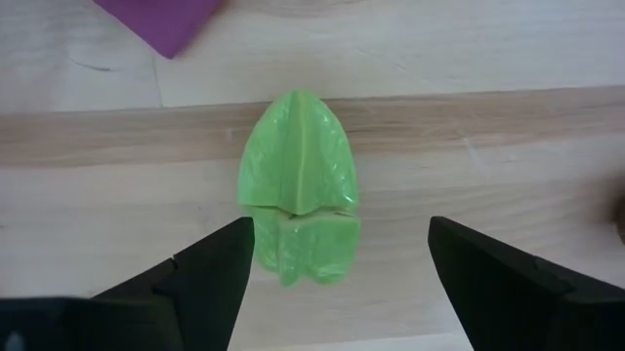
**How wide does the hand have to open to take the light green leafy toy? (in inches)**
1.7

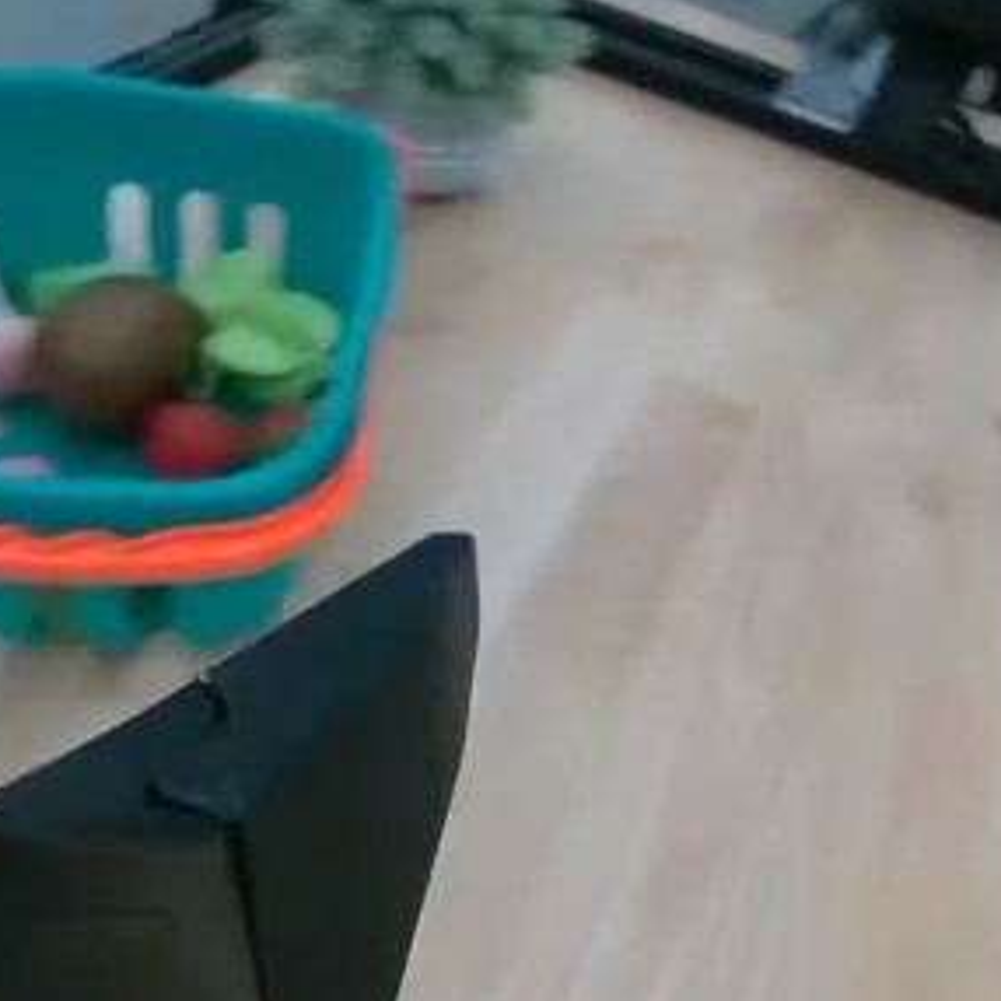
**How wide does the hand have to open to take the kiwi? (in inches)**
2.3

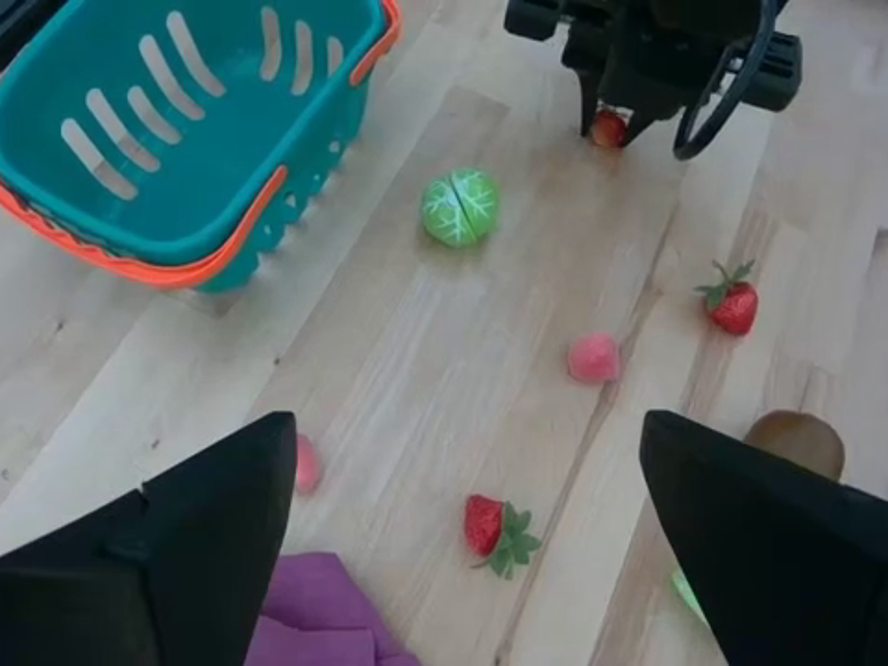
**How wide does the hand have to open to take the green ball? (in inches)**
1.9

